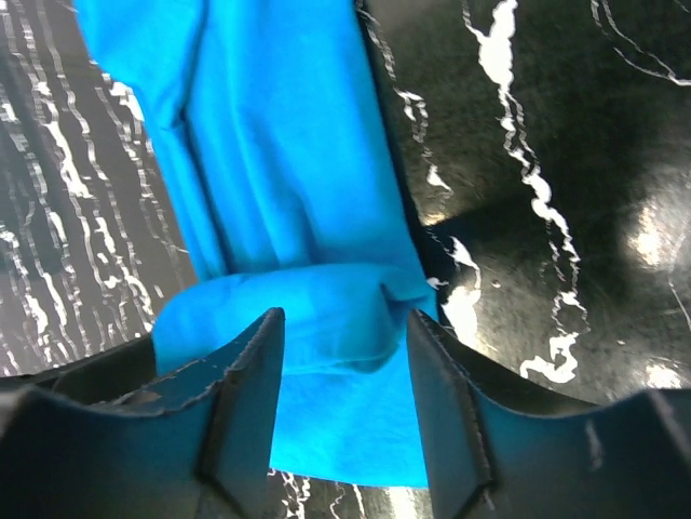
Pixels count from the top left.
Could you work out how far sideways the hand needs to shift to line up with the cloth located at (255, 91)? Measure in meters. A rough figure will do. left by 0.04
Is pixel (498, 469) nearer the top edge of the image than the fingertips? no
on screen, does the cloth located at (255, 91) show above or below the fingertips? above
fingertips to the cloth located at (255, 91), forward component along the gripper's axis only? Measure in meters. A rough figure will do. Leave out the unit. 0.10
